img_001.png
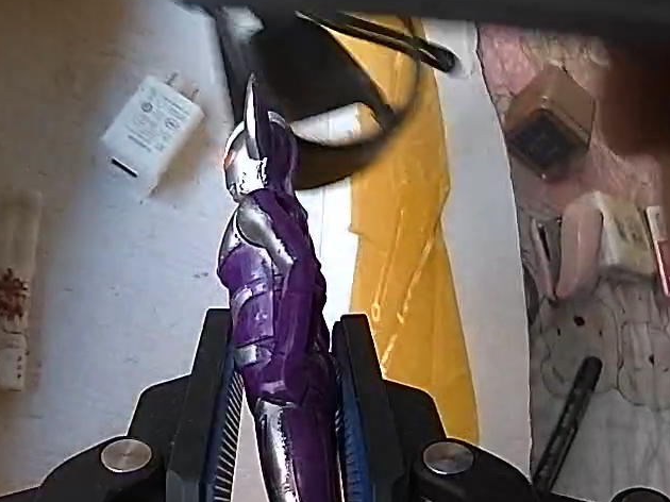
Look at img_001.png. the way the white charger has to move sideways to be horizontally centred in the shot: right.
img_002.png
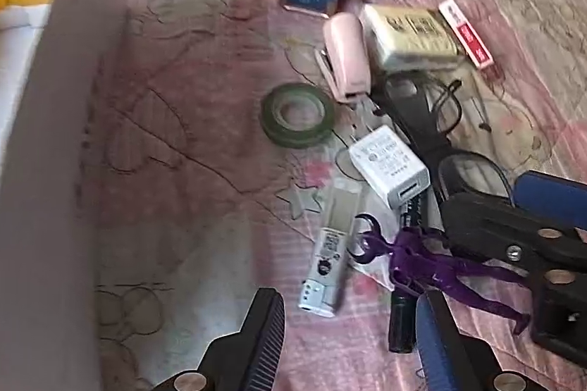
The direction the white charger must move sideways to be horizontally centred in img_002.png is left.
